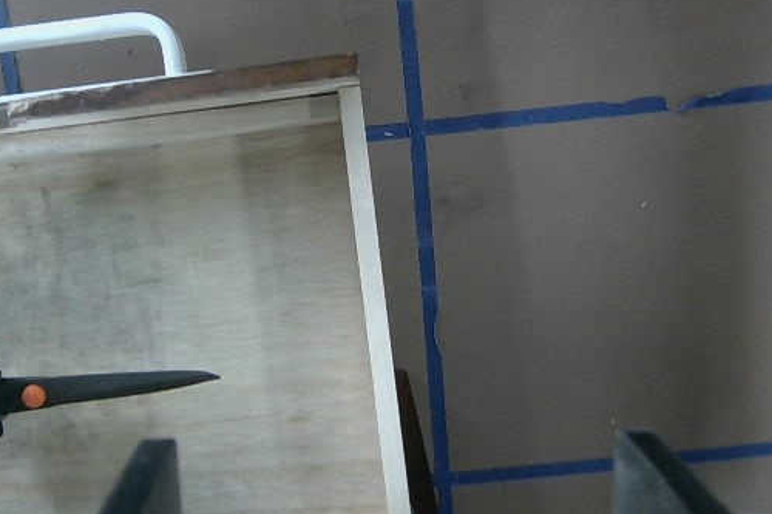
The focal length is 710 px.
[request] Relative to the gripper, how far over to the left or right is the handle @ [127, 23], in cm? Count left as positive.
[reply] 10
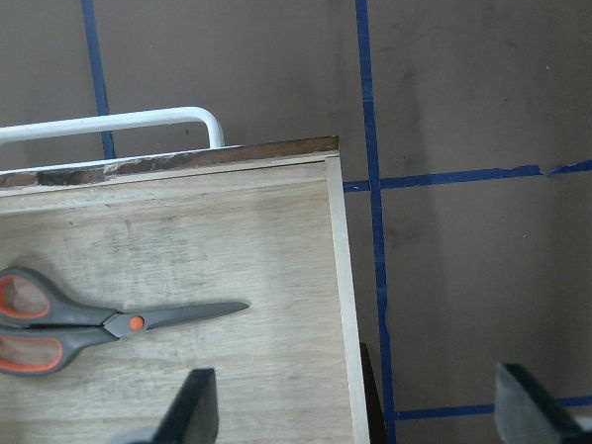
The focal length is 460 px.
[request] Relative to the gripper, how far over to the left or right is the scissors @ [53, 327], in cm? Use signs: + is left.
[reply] 21
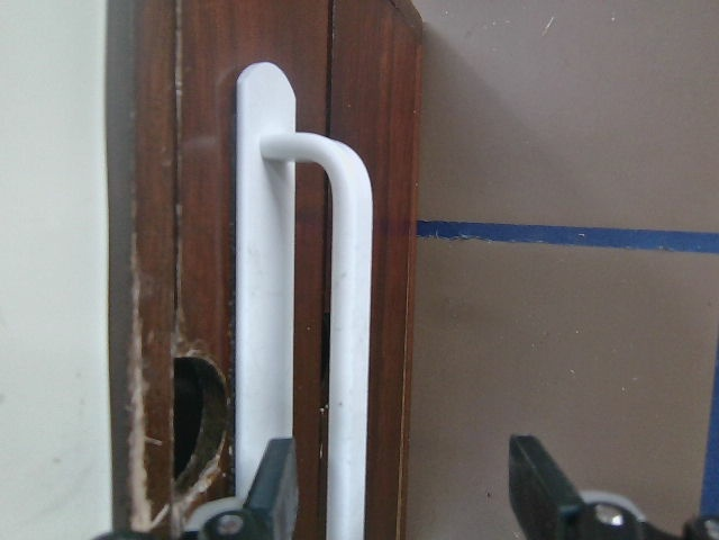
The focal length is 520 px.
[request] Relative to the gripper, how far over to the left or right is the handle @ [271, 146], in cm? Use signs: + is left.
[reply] 4
